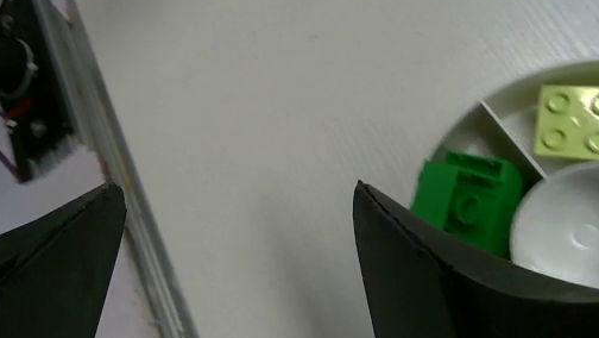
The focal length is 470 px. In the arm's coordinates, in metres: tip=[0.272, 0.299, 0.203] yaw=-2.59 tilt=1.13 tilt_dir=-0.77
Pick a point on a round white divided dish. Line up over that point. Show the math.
Round white divided dish: at (575, 221)
Going straight down, the gripper lands at: (378, 212)
Error right in the picture ≈ 0.109 m
Error up in the picture ≈ -0.007 m
Picture right, in the arm's axes = (cos(yaw), sin(yaw)) = (cos(-2.59), sin(-2.59)) = (-0.852, -0.524)
Picture up, in the arm's axes = (-sin(yaw), cos(yaw)) = (0.524, -0.852)
Move = error right * picture right + error up * picture up = 0.109 * (-0.852, -0.524) + (-0.007) * (0.524, -0.852) = (-0.097, -0.051) m
Target = tip + move = (0.272, 0.299) + (-0.097, -0.051) = (0.175, 0.248) m
Distance to move = sqrt((-0.097)^2 + (-0.051)^2) = 0.110 m
Already lined up (within 0.02 m)? 0.110 >= 0.02, so no
